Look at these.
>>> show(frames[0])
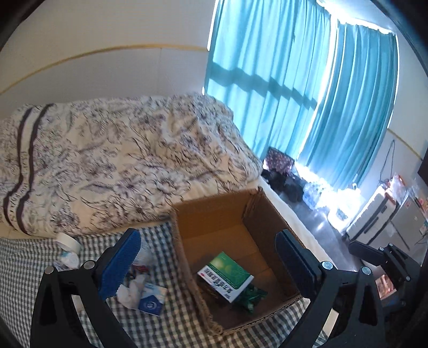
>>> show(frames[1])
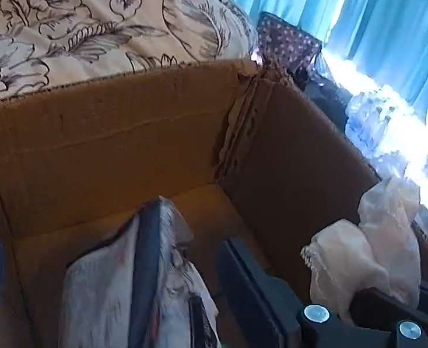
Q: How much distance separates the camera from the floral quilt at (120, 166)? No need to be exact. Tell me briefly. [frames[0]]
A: Close to 50 cm.
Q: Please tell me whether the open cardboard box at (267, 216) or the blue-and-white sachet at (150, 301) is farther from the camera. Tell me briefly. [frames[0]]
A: My answer is the open cardboard box.
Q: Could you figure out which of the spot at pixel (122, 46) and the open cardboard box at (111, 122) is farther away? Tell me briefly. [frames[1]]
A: The spot at pixel (122, 46) is deeper.
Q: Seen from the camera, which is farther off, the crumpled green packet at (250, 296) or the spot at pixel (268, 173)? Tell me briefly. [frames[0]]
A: The spot at pixel (268, 173) is farther.
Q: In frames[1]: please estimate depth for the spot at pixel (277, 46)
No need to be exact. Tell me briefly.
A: The depth is 171 cm.
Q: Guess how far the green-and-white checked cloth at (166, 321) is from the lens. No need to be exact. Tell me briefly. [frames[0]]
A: Roughly 25 cm from the viewpoint.
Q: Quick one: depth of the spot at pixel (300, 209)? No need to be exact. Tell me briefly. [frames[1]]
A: Somewhere near 27 cm.
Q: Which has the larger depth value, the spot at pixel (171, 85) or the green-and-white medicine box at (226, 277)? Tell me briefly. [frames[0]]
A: I'd go with the spot at pixel (171, 85).
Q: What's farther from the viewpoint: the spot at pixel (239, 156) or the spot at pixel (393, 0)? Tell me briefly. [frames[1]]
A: The spot at pixel (393, 0) is deeper.
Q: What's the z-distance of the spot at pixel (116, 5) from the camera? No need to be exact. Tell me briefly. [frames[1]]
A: Depth: 34 cm.
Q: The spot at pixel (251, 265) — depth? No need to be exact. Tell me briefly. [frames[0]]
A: About 38 cm.
